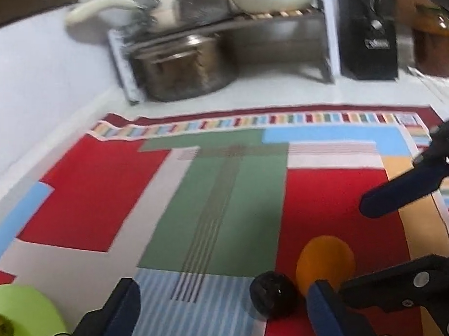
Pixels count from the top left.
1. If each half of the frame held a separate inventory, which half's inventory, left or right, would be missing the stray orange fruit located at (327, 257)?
left
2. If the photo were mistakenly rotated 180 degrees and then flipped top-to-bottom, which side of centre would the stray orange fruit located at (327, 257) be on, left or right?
left
